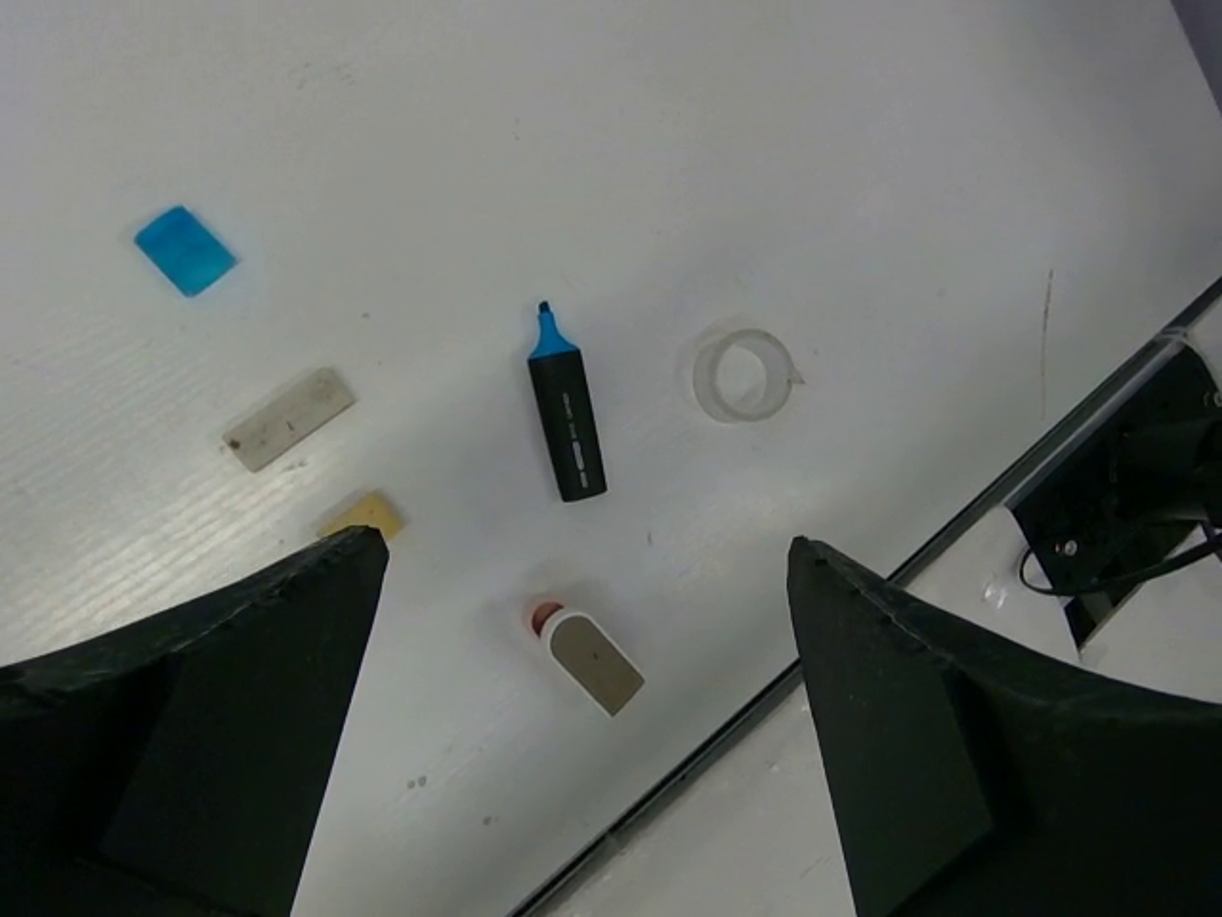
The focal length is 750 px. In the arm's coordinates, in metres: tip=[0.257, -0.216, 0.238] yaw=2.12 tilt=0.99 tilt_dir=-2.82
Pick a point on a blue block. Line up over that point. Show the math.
Blue block: pixel (176, 239)
Going straight down, the gripper lands at: (445, 528)
Gap right in the picture ≈ -0.121 m
Gap up in the picture ≈ 0.124 m
Picture right, in the arm's axes = (cos(yaw), sin(yaw)) = (cos(2.12), sin(2.12)) = (-0.522, 0.853)
Picture up, in the arm's axes = (-sin(yaw), cos(yaw)) = (-0.853, -0.522)
Move = gap right · picture right + gap up · picture up = -0.121 · (-0.522, 0.853) + 0.124 · (-0.853, -0.522) = (-0.043, -0.168) m
New position = tip + move = (0.257, -0.216) + (-0.043, -0.168) = (0.214, -0.384) m
Length of the move = √((-0.043)² + (-0.168)²) = 0.173 m
Lined up already (within 0.02 m)? 0.173 ≥ 0.02, so no
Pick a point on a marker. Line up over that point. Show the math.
Marker: pixel (558, 371)
Going straight down, the gripper lands at: (445, 528)
Gap right in the picture ≈ 0.049 m
Gap up in the picture ≈ 0.077 m
Picture right, in the arm's axes = (cos(yaw), sin(yaw)) = (cos(2.12), sin(2.12)) = (-0.522, 0.853)
Picture up, in the arm's axes = (-sin(yaw), cos(yaw)) = (-0.853, -0.522)
Move = gap right · picture right + gap up · picture up = 0.049 · (-0.522, 0.853) + 0.077 · (-0.853, -0.522) = (-0.091, 0.002) m
New position = tip + move = (0.257, -0.216) + (-0.091, 0.002) = (0.166, -0.214) m
Length of the move = √((-0.091)² + 0.002²) = 0.091 m
Lined up already (within 0.02 m)? 0.091 ≥ 0.02, so no
